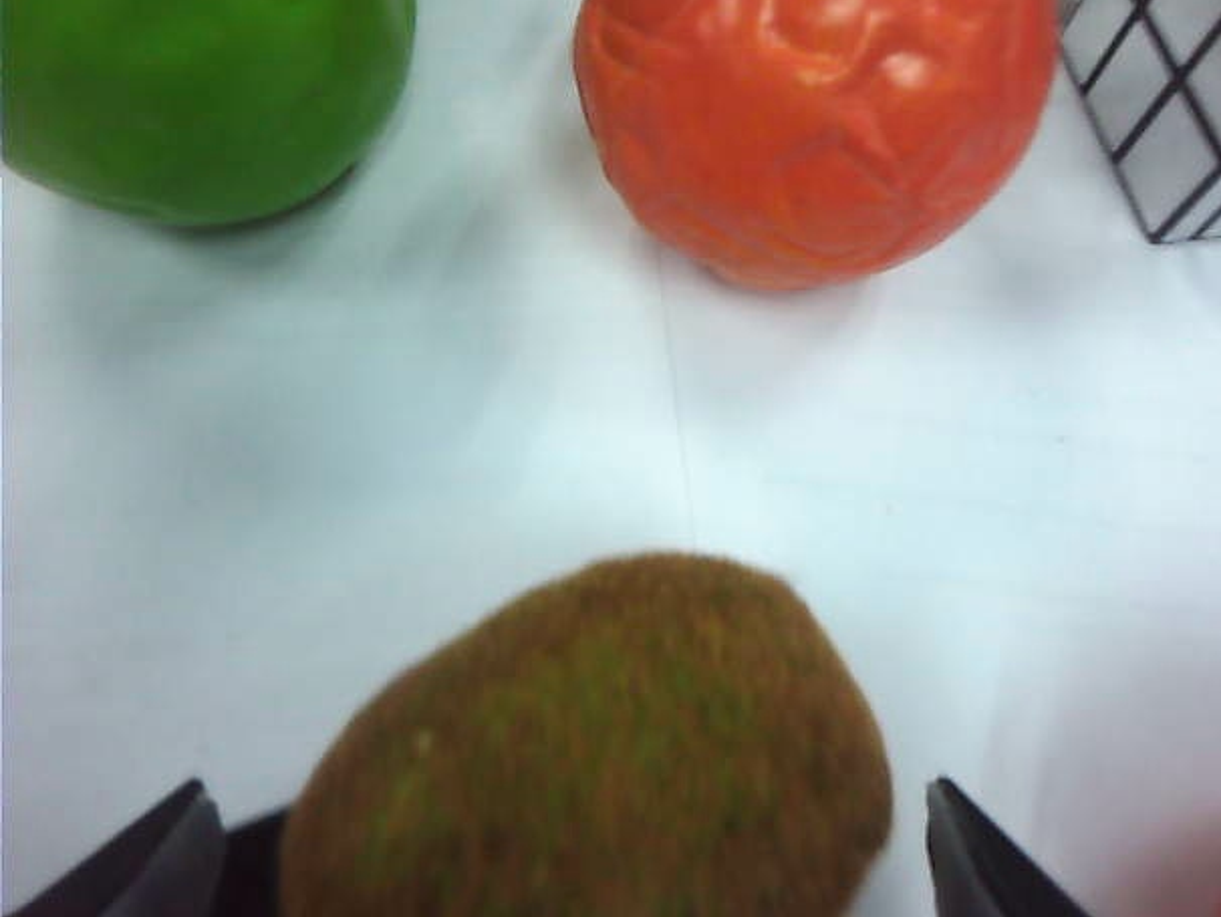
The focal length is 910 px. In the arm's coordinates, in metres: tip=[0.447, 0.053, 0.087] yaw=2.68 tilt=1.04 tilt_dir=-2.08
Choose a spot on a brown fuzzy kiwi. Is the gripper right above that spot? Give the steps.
Brown fuzzy kiwi: pixel (647, 742)
Spot straight below the gripper: (570, 789)
Gap right in the picture ~ 0.008 m
Gap up in the picture ~ 0.003 m
Picture right, in the arm's axes = (cos(yaw), sin(yaw)) = (cos(2.68), sin(2.68)) = (-0.895, 0.445)
Picture up, in the arm's axes = (-sin(yaw), cos(yaw)) = (-0.445, -0.895)
Move = gap right * picture right + gap up * picture up = 0.008 * (-0.895, 0.445) + 0.003 * (-0.445, -0.895) = (-0.008, 0.001) m
Goal = tip + move = (0.447, 0.053) + (-0.008, 0.001) = (0.439, 0.054) m
Length of the move = sqrt((-0.008)**2 + 0.001**2) = 0.008 m
Lined up (within 0.02 m)? 0.008 < 0.02, so yes
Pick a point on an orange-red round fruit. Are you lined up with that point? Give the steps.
Orange-red round fruit: pixel (802, 113)
Spot straight below the gripper: (570, 789)
Gap right in the picture ~ 0.027 m
Gap up in the picture ~ 0.086 m
Picture right, in the arm's axes = (cos(yaw), sin(yaw)) = (cos(2.68), sin(2.68)) = (-0.895, 0.445)
Picture up, in the arm's axes = (-sin(yaw), cos(yaw)) = (-0.445, -0.895)
Move = gap right * picture right + gap up * picture up = 0.027 * (-0.895, 0.445) + 0.086 * (-0.445, -0.895) = (-0.062, -0.065) m
Goal = tip + move = (0.447, 0.053) + (-0.062, -0.065) = (0.385, -0.012) m
Length of the move = sqrt((-0.062)**2 + (-0.065)**2) = 0.090 m
Lined up (within 0.02 m)? 0.090 >= 0.02, so no
